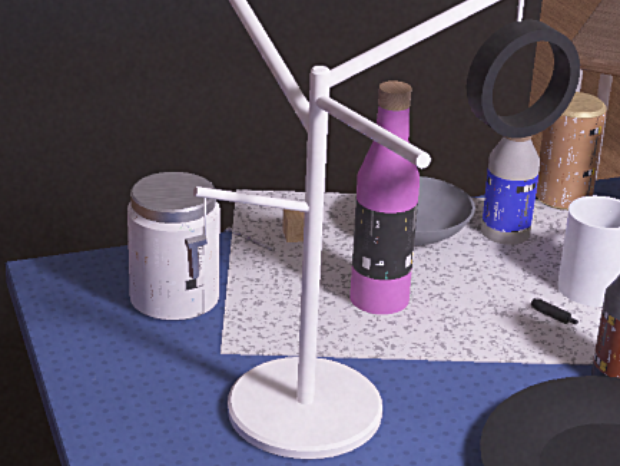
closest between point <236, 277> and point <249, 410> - Point <249, 410>
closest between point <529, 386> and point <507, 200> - Point <529, 386>
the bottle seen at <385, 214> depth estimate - 1.29 m
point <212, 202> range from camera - 1.29 m
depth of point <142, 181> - 1.31 m
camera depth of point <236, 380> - 1.23 m
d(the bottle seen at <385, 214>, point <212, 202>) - 0.16 m
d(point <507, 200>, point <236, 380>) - 0.40 m
